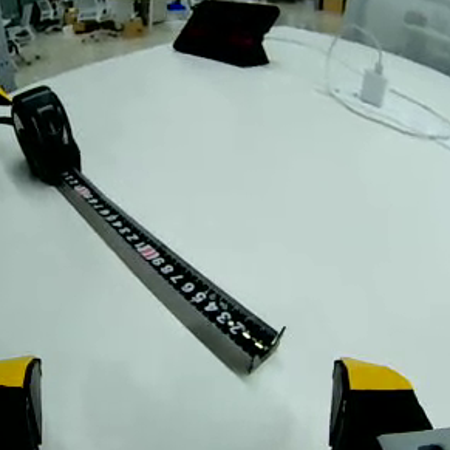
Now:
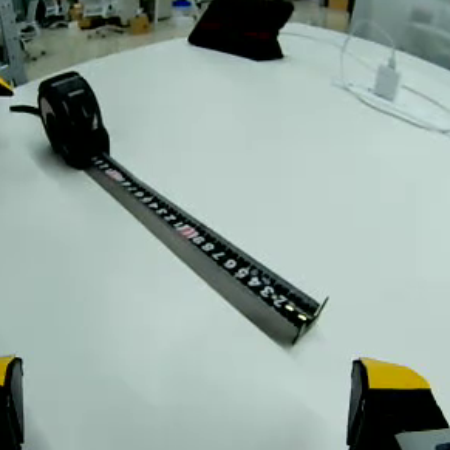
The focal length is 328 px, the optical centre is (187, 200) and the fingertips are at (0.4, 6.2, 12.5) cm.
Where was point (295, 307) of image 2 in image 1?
[251, 335]
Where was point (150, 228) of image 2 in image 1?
[114, 247]
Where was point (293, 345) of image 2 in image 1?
[248, 373]
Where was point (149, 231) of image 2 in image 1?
[112, 251]
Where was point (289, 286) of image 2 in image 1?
[247, 313]
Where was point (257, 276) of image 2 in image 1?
[215, 300]
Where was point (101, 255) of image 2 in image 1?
[65, 275]
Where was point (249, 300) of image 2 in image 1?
[205, 326]
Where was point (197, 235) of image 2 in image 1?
[157, 256]
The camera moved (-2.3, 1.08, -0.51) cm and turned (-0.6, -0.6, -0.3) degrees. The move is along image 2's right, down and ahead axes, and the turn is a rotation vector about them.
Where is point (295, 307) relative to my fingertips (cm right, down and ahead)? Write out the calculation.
Same point in image 1: (251, 335)
Lens distortion: too large to triangulate
Depth by eye ≈ 16.2 cm
Right of the camera ≈ 5.7 cm
Down from the camera ≈ 5.7 cm
From the fingertips = (right, down, depth) - fingertips = (5.7, 5.7, 16.2) - (0.4, 6.2, 12.5) = (5.3, -0.5, 3.7) cm
Between the fingers? no
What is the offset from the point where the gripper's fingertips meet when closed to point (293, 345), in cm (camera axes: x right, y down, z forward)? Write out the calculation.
Same point in image 1: (248, 373)
Lens distortion: too large to triangulate
Depth by eye ≈ 15.6 cm
Right of the camera ≈ 5.6 cm
Down from the camera ≈ 7.7 cm
From the fingertips = (right, down, depth) - fingertips = (5.6, 7.7, 15.6) - (0.4, 6.2, 12.5) = (5.2, 1.5, 3.1) cm
Between the fingers? no
